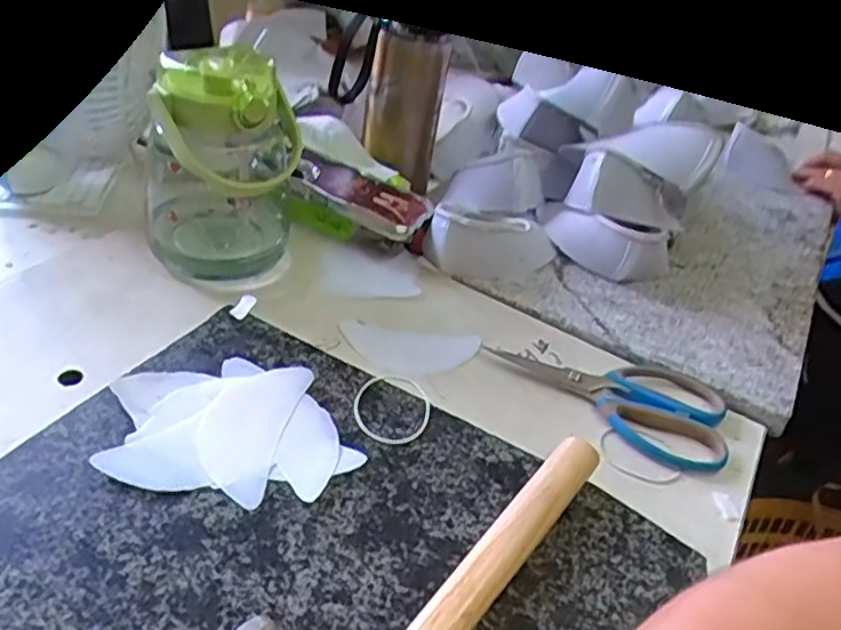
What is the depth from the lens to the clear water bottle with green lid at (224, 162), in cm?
58.6
